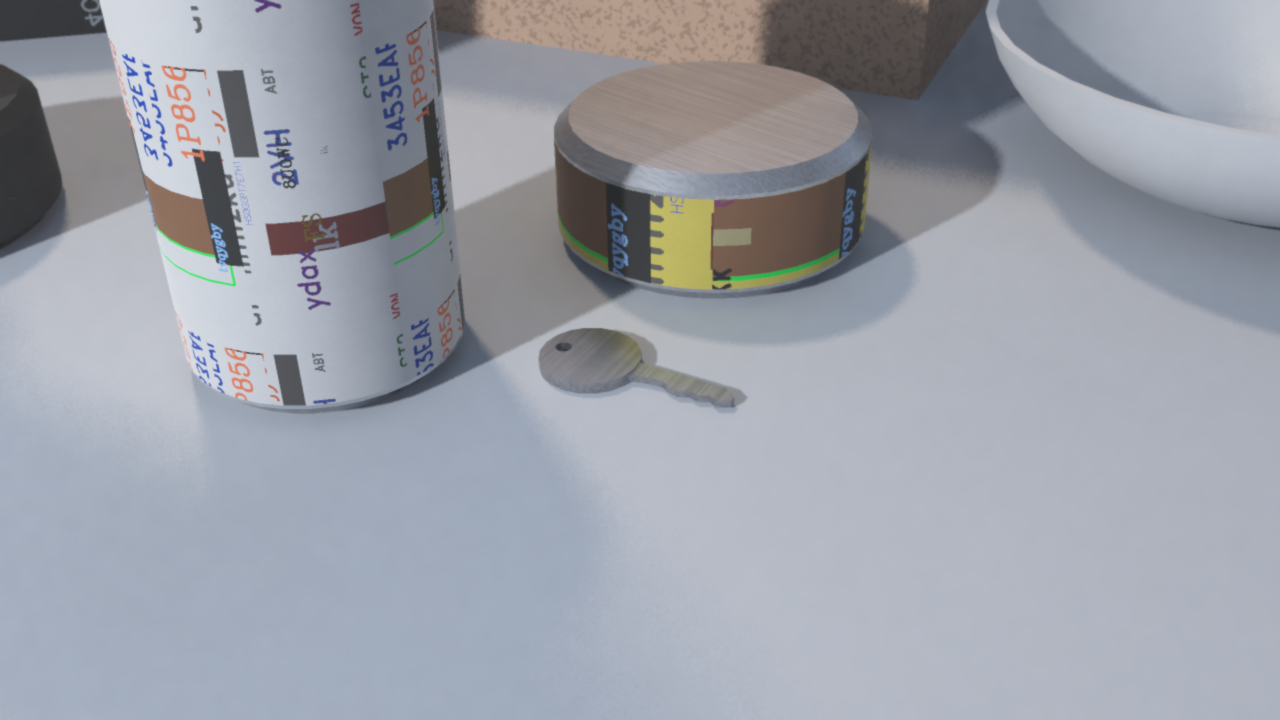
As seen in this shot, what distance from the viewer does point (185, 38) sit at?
0.24m

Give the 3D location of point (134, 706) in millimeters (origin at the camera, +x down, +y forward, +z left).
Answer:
(59, 220, 86)

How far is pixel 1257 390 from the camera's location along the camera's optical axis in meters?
0.29

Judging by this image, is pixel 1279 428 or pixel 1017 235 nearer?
pixel 1279 428

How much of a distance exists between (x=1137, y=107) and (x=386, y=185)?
186 mm

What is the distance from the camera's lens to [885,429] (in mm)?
283

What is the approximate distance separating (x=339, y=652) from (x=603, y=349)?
0.10 meters

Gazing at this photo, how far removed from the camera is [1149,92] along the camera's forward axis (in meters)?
0.43

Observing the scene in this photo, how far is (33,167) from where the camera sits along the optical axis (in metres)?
0.36

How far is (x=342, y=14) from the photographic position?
24.4 centimetres

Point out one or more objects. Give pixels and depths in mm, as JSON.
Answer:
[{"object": "key", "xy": [614, 367], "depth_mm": 300}]

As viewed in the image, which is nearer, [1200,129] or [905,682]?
[905,682]

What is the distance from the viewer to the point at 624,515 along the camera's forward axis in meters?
0.26

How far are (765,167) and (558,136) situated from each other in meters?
0.06

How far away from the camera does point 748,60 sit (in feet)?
1.51

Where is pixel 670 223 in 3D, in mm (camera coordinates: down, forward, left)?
(-33, 317, -7)

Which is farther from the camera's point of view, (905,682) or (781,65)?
(781,65)

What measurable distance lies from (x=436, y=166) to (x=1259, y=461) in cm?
18.6
